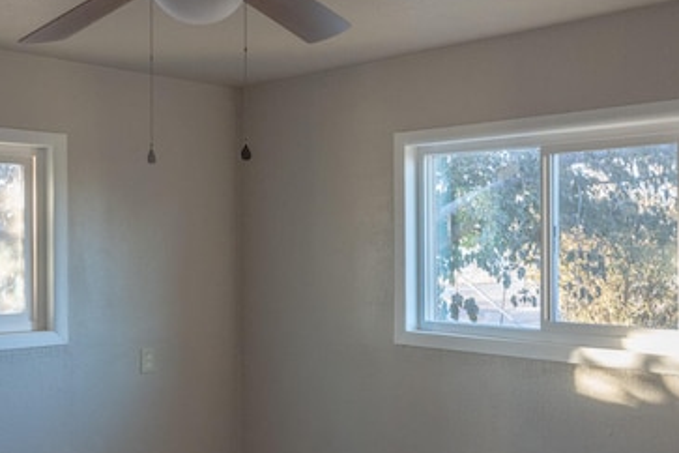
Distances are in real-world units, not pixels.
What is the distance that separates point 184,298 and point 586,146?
6.73 ft

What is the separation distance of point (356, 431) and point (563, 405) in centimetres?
105

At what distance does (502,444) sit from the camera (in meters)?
2.95

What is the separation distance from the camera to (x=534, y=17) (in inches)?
108

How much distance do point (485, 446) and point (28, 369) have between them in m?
1.88

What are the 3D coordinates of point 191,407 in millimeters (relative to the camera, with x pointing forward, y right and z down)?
(3889, -713, 877)

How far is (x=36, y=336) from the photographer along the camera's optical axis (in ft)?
11.1

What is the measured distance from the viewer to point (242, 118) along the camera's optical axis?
4084 millimetres

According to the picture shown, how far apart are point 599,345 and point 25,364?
7.48 feet

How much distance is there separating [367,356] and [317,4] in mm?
1988

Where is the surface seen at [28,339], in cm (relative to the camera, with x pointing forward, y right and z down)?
(335, -127, 47)

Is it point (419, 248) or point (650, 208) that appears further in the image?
point (419, 248)

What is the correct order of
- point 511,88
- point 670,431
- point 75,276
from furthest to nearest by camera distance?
point 75,276, point 511,88, point 670,431

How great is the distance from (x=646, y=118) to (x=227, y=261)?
7.27 feet

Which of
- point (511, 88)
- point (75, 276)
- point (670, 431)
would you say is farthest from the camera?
point (75, 276)

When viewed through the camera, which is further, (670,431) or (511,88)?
(511,88)

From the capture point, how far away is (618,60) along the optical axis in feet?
8.69

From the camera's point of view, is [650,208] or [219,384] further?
[219,384]

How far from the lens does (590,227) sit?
2.80 m

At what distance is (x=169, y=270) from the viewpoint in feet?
12.5

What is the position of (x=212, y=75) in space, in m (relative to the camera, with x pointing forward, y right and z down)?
(3.78, -0.59, -0.70)

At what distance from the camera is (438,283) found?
335cm

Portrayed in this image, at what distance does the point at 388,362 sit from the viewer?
11.1 feet
